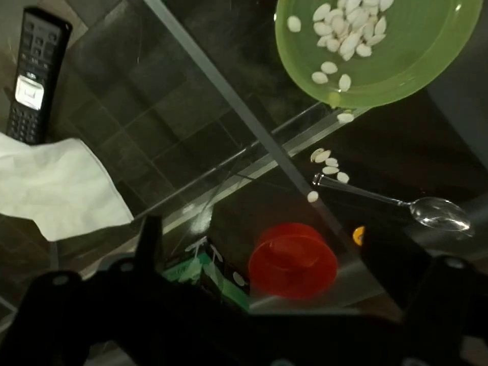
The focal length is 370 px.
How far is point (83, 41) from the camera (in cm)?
45.7
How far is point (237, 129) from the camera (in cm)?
48.7
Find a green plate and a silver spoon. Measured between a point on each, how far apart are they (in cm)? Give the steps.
Green plate: pixel (431, 46), depth: about 37.2 cm
Silver spoon: pixel (374, 194), depth: about 49.6 cm
Difference across the image: about 15.1 cm
Depth difference = 49.6 - 37.2 = 12.4 cm
Total distance = sqrt(difference across the image^2 + depth difference^2) = sqrt(15.1^2 + 12.4^2) = 19.5 cm
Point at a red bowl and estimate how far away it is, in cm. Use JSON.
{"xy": [293, 261], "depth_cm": 56.4}
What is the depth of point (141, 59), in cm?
45.8
